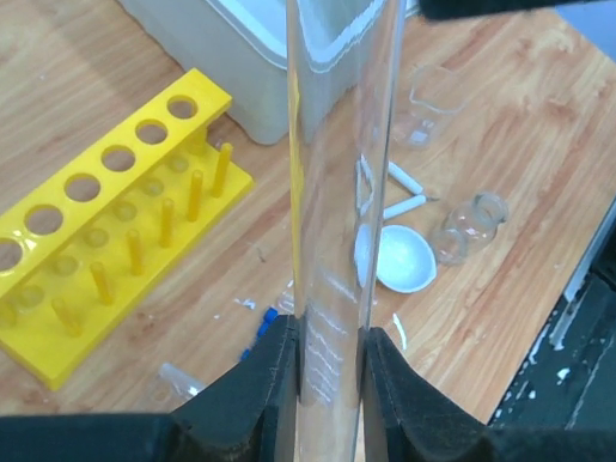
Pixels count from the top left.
Measure how far the yellow tube rack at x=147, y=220 is from the gripper's fingertips. (in inches) Roughly is fine. Just the number.
12

Compute the distance between the fingertips and the white bowl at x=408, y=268. (in inches) Roughly is fine. Just the number.
13

